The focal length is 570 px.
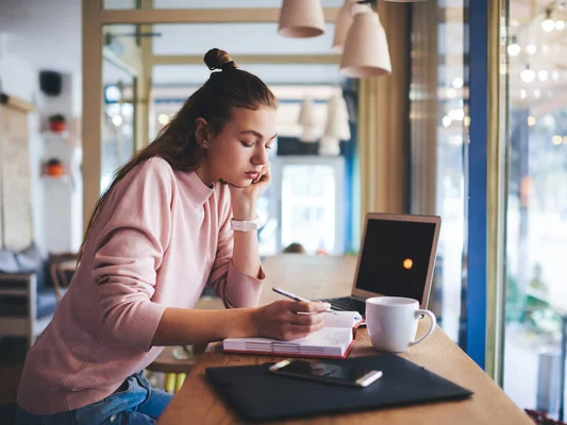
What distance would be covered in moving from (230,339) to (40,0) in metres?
4.83

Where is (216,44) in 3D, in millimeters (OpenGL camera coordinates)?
(-552, 1390, -4731)

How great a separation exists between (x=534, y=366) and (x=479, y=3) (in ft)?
4.51

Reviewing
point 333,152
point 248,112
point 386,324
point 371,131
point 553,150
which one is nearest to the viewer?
point 386,324

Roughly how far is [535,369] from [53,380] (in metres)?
1.76

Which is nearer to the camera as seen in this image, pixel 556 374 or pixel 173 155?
pixel 173 155

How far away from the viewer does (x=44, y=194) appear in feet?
25.6

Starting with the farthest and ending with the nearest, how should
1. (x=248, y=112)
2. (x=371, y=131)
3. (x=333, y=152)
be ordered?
1. (x=333, y=152)
2. (x=371, y=131)
3. (x=248, y=112)

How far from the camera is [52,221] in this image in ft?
25.9

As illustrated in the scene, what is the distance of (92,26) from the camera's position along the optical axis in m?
3.96

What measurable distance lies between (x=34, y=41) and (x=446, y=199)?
529 cm

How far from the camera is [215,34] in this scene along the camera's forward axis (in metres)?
4.49

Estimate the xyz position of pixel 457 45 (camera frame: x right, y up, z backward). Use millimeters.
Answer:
(763, 733, -2501)

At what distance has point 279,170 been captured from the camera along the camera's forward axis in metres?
9.20

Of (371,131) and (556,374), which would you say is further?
(371,131)

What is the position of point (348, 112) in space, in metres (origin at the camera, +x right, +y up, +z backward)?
(0.67, 1.04, -5.93)

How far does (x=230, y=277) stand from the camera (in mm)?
1447

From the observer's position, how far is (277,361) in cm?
103

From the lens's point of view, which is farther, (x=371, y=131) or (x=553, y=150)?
(x=371, y=131)

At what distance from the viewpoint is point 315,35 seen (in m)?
2.41

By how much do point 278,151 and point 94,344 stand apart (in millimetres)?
8412

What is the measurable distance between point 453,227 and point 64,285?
17.0ft

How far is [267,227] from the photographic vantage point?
758cm
